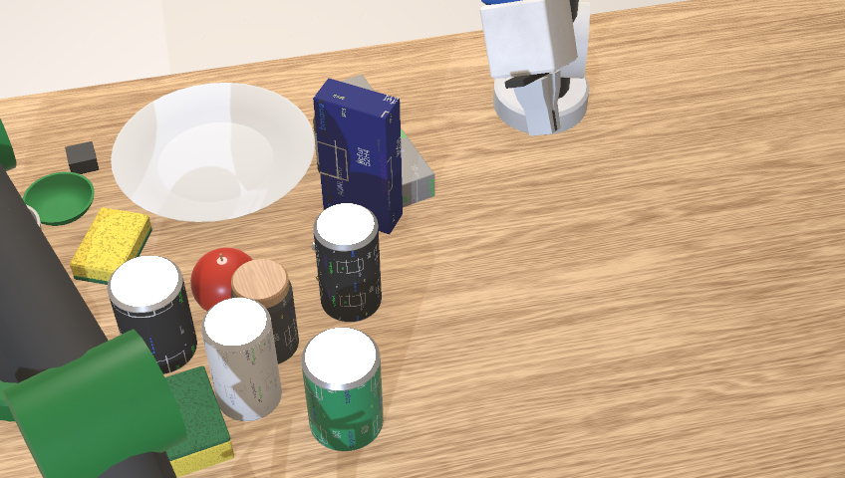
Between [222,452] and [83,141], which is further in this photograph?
[83,141]

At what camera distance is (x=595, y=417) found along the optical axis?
123.4cm

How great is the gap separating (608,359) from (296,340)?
32.5 centimetres

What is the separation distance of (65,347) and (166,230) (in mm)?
549

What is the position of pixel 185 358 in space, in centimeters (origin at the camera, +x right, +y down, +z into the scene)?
(-24.4, 12.3, 127.1)

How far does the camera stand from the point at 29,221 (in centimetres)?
94.8

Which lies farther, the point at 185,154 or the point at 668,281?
the point at 185,154

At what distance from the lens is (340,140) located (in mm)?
1327

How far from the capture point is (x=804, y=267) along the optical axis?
1368 millimetres

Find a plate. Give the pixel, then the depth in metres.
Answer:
[212,151], 1.494 metres

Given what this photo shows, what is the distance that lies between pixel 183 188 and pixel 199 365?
261 mm

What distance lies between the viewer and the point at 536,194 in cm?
144.7

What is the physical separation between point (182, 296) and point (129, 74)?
5.095ft

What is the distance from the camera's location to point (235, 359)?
1154 millimetres

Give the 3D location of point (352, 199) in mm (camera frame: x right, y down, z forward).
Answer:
(-79, -44, 1388)

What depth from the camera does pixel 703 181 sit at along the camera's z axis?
1.460m

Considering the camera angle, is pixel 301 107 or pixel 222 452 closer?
pixel 222 452

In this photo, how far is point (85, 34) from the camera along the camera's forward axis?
2.761 metres
